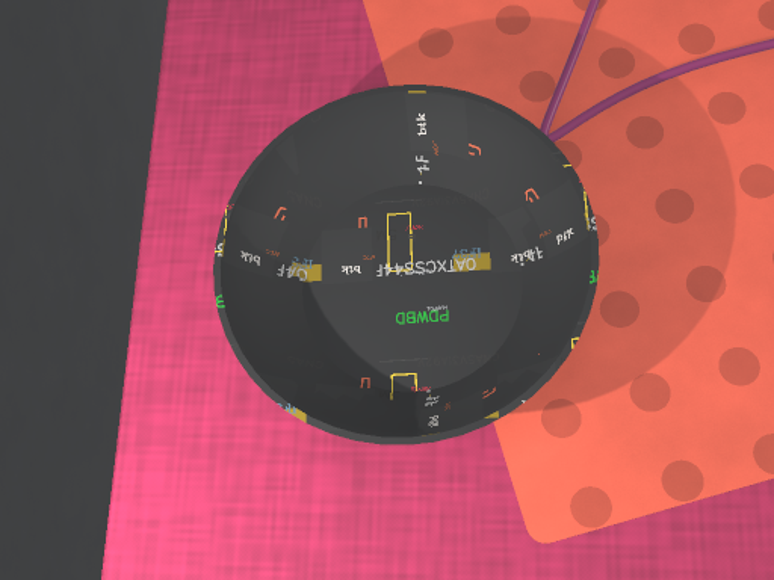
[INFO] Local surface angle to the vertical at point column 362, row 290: 90°
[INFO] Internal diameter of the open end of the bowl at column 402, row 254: 197 millimeters
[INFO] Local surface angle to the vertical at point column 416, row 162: 43°
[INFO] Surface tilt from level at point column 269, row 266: 49°
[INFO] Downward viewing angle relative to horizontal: 69°
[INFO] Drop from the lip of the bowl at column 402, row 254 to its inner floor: 46 millimeters
